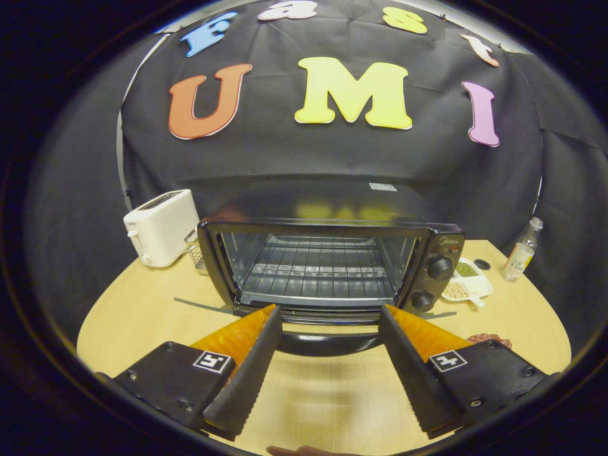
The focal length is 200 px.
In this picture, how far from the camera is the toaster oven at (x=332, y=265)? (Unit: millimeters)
370
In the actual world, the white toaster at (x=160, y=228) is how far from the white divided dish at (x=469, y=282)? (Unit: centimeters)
73.7
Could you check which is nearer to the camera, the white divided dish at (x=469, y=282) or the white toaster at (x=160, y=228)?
white divided dish
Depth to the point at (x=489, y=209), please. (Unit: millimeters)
550
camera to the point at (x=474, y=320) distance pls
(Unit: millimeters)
239
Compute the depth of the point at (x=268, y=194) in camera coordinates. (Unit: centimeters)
32.6
